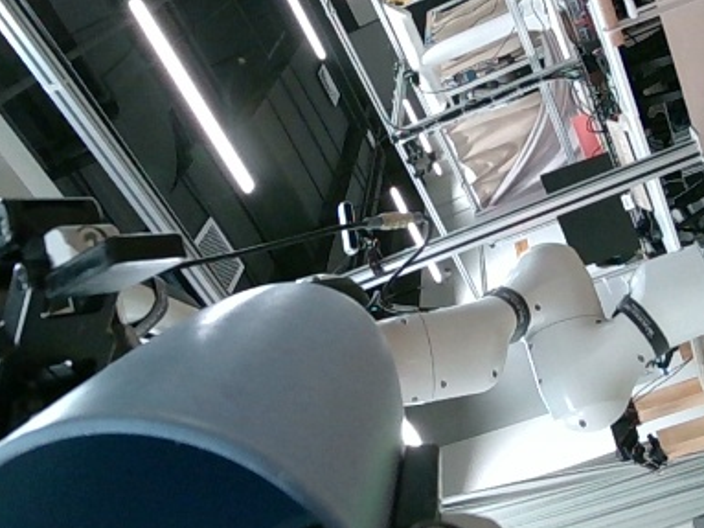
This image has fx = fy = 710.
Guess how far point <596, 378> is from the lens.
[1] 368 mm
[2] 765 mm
[2]
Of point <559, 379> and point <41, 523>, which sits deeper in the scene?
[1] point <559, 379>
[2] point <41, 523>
[1]
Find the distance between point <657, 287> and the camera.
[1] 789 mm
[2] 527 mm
[1]
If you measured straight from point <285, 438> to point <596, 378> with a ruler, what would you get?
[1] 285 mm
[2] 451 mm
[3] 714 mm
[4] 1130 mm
[3]
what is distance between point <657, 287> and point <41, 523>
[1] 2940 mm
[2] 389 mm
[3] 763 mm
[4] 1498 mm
[3]
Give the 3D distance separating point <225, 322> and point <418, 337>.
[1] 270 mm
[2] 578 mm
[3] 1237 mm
[2]
